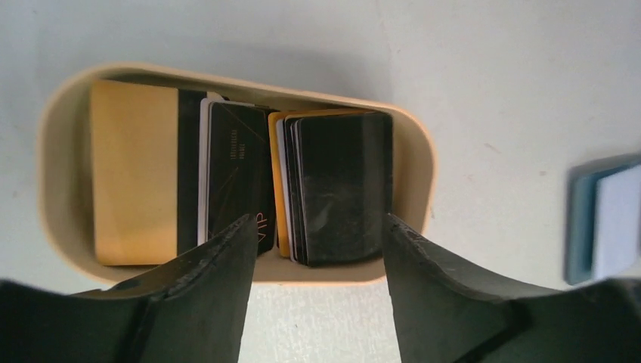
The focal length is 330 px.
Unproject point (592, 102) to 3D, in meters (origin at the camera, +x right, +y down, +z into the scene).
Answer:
(0.219, -0.065, 0.260)

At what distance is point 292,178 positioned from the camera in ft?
0.58

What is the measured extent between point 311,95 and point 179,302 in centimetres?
11.7

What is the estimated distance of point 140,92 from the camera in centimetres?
14.3

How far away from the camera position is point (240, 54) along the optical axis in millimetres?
184

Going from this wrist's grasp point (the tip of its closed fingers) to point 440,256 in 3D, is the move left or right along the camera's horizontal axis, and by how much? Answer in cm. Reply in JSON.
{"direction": "right", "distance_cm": 3.6}

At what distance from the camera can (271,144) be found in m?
0.18

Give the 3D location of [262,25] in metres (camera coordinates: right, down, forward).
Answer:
(-0.034, -0.090, 0.184)

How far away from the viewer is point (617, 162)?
28.1 cm

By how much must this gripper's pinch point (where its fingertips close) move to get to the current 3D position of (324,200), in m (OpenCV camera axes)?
(0.003, -0.008, 0.031)

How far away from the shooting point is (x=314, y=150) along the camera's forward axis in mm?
174

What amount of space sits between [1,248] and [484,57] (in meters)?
0.32

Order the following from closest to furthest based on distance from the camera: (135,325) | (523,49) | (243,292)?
(135,325) < (243,292) < (523,49)

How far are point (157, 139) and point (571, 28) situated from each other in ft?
0.96

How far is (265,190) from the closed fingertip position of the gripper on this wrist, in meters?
0.05

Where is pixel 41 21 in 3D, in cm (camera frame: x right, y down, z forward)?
(-13.7, -7.9, 15.7)

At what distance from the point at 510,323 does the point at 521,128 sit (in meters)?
0.24

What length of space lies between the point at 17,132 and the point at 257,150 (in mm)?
121

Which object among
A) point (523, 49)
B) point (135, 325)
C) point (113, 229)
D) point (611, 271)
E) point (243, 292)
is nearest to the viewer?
point (135, 325)

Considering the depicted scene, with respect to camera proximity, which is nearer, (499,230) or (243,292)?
(243,292)

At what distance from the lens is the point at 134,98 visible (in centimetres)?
14.3

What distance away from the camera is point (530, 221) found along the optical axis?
26.8 centimetres

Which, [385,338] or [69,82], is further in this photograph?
[385,338]

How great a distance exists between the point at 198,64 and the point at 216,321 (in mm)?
142

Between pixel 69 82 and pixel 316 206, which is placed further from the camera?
pixel 316 206

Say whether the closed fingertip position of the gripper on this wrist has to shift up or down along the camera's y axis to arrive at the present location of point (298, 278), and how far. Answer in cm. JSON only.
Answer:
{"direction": "down", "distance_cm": 3.4}

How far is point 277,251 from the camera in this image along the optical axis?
19.5 centimetres
